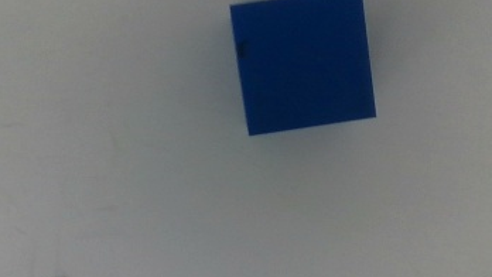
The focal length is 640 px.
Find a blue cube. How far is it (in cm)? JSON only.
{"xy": [303, 58], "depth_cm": 23.4}
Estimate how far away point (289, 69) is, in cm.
23.4
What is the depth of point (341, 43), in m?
0.233
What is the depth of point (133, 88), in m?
0.287
